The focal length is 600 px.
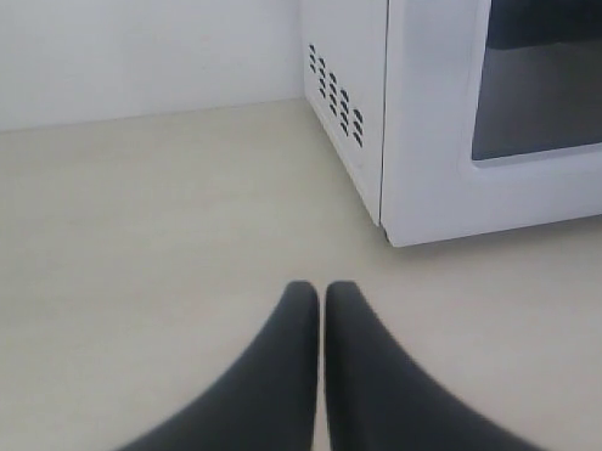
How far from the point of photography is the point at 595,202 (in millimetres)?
410

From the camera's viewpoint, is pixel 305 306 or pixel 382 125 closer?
pixel 305 306

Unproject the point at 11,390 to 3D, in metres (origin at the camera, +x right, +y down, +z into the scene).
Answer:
(-0.154, 0.088, 0.334)

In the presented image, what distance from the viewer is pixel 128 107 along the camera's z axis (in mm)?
604

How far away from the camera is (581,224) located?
421 mm

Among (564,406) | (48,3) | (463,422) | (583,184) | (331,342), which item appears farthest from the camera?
(48,3)

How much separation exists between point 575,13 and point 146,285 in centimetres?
31.6

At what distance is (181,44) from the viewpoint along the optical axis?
1.882 ft

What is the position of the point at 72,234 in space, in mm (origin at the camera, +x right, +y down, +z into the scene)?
(-168, 6, 452)

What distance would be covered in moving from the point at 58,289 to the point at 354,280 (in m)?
0.19

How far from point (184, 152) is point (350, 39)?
21.1 cm

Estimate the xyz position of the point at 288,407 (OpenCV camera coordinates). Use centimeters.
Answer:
(-0.1, 2.2, 7.3)

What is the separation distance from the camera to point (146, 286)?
0.40 metres

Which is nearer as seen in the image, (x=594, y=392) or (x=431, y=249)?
(x=594, y=392)

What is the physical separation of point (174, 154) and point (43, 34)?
16.2 centimetres

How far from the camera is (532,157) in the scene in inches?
15.15

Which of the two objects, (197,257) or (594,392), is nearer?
(594,392)

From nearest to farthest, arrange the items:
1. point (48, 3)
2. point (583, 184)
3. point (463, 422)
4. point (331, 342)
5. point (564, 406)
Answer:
point (463, 422) → point (331, 342) → point (564, 406) → point (583, 184) → point (48, 3)

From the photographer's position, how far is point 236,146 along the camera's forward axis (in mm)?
552

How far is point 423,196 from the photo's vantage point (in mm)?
369

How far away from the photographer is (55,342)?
361mm

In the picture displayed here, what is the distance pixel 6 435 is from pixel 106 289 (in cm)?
10.8

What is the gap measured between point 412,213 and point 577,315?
0.365ft
